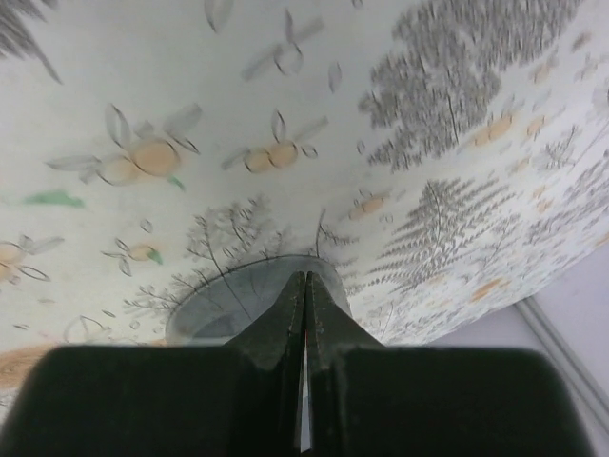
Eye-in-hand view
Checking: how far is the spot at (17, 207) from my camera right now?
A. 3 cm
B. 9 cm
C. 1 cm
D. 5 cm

B

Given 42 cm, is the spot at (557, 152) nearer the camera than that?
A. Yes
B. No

A

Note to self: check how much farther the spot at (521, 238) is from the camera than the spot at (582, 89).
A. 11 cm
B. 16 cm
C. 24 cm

B

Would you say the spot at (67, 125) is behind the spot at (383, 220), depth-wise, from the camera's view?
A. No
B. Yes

A

